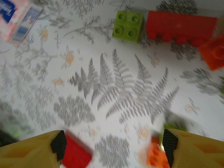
### up or down in the cam view to aim at the green brick seen at 127,25
[A] down
[B] up
[B] up

### What forward advance puts the fingertips level with the long red brick seen at 180,26?
[A] 7.5 cm
[B] 12.7 cm
[C] 21.5 cm
[D] 4.4 cm
[A] 7.5 cm

### Which way is the green brick seen at 127,25, left or right of the gripper jaws?
[A] right
[B] left
[A] right

### The distance from the gripper fingertips to the orange brick seen at 155,158 is what?
[A] 11.2 cm
[B] 5.6 cm
[A] 11.2 cm

### how far do I still have to push forward to be even with the green brick seen at 127,25
[A] 10.2 cm
[B] 4.9 cm
[A] 10.2 cm

### For the gripper to line up with the long red brick seen at 180,26, what vertical move in the gripper frame is needed?
[A] up: 6.7 cm
[B] down: 6.7 cm
[A] up: 6.7 cm

